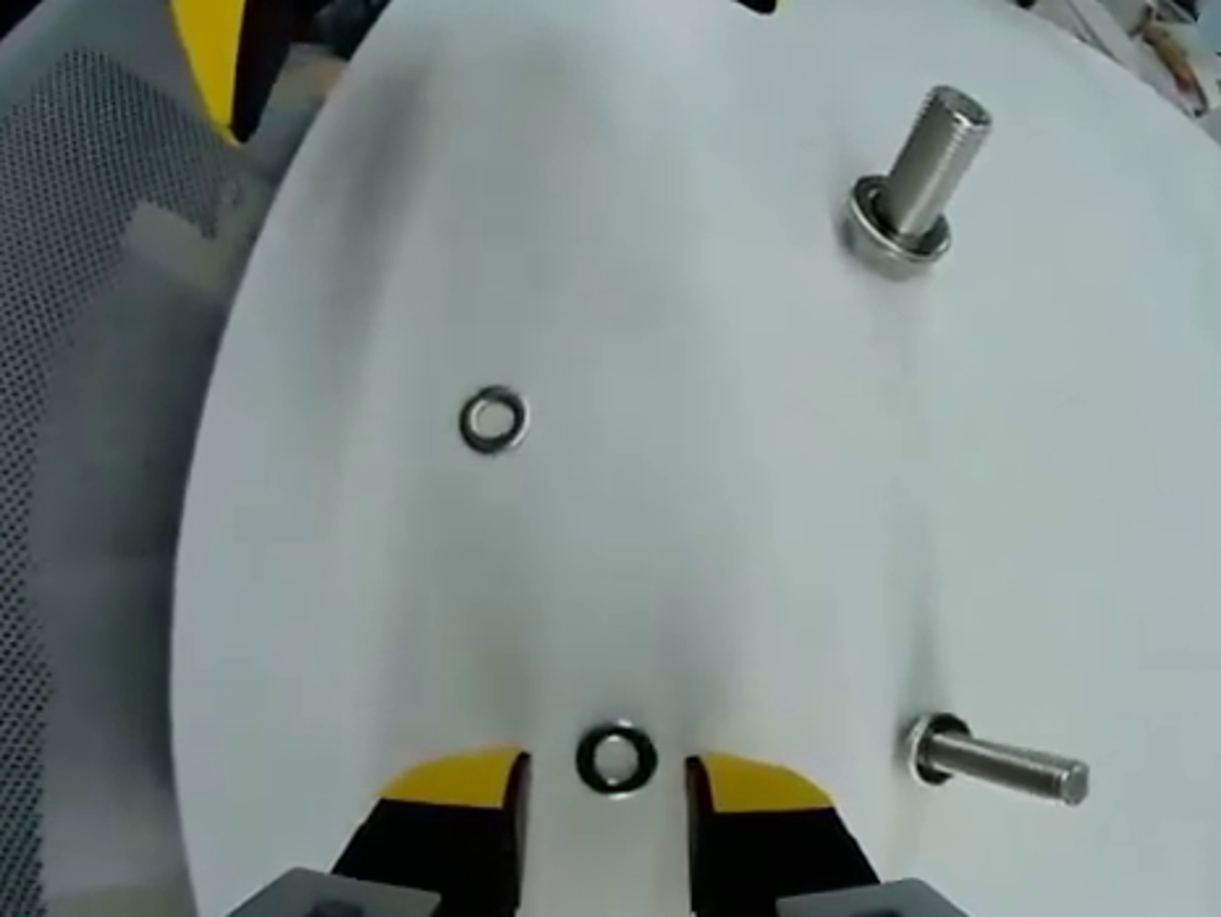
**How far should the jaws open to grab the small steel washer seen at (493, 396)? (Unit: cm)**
Around 1.9 cm

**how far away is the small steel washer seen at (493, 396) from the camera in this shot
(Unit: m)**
Around 0.149 m

